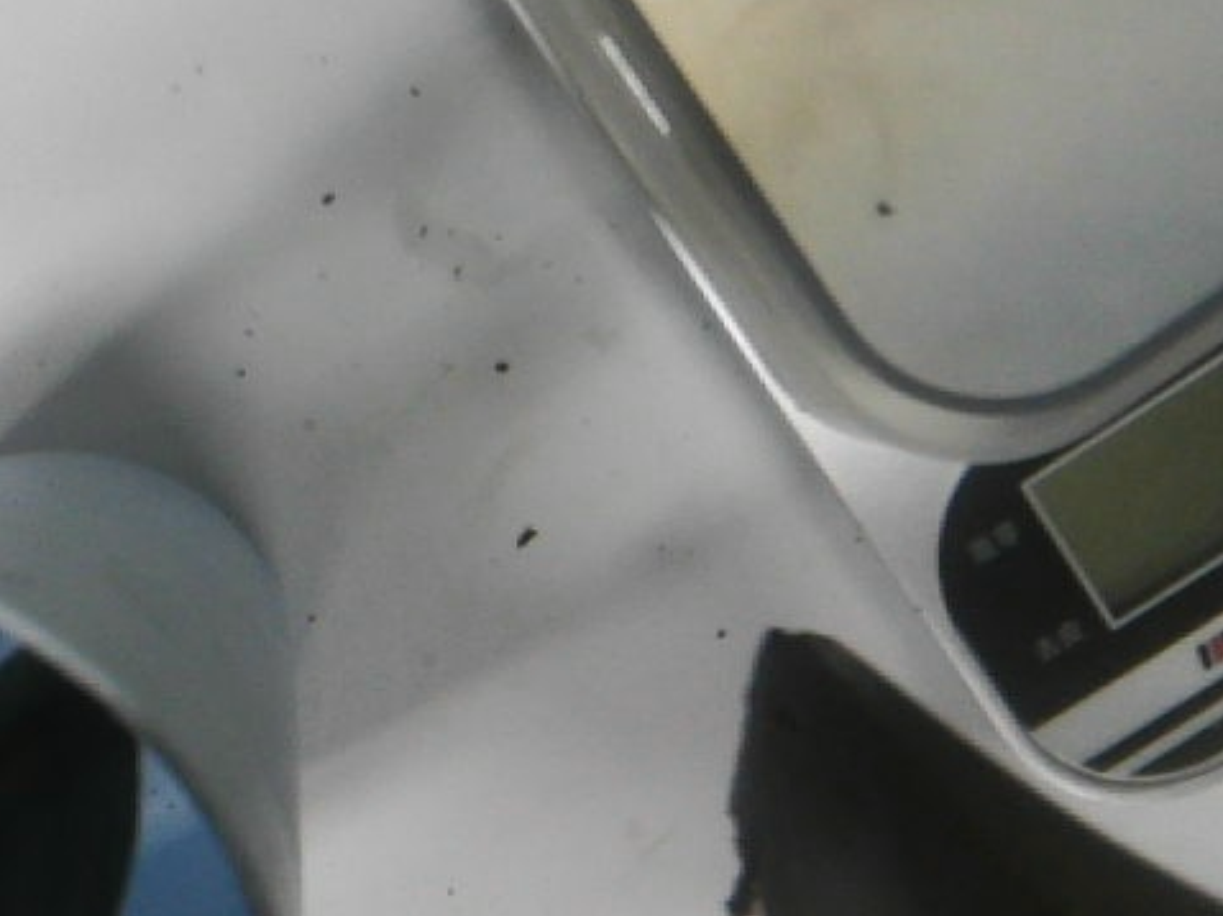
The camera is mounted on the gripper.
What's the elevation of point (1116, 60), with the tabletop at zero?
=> Approx. 35 millimetres
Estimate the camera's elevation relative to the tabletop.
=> Approx. 160 millimetres
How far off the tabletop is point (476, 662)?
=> Approx. 0 millimetres
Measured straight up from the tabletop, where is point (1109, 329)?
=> Approx. 34 millimetres
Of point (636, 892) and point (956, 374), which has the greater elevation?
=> Point (956, 374)
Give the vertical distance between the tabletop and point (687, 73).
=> Approx. 35 millimetres
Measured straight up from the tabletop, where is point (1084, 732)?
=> Approx. 19 millimetres
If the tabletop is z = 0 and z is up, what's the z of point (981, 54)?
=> Approx. 35 millimetres
